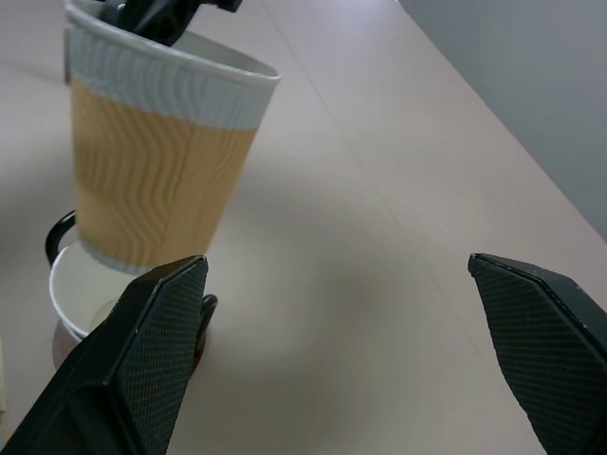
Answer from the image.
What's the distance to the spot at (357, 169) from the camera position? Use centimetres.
49.9

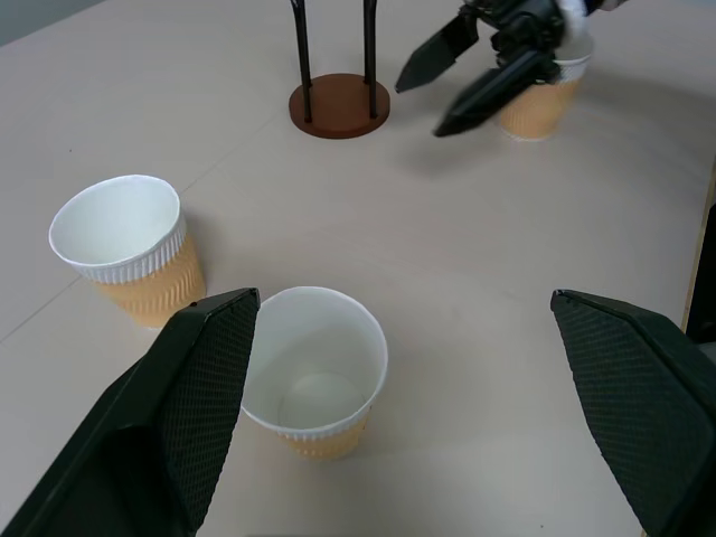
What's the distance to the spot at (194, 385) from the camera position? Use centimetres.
6.8

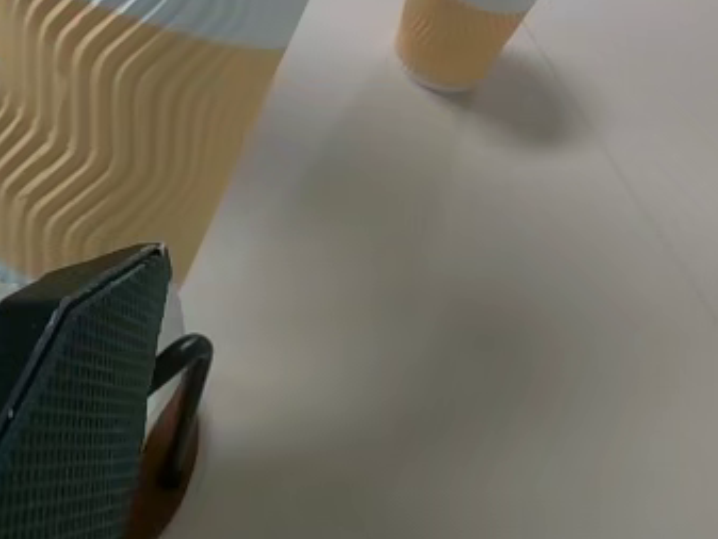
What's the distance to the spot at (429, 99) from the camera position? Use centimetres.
45.2

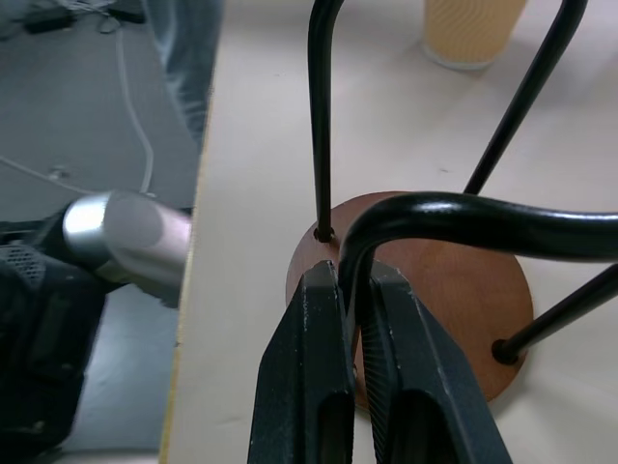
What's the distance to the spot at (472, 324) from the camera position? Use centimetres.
15.2

